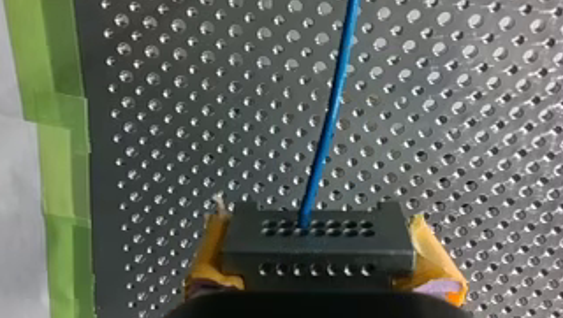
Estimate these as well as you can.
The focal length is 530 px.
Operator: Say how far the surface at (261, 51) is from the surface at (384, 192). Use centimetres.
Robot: roughly 14.1 cm
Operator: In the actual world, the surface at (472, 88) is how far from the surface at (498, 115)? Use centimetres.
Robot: roughly 2.8 cm
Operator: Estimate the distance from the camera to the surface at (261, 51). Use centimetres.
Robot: roughly 37.2 cm
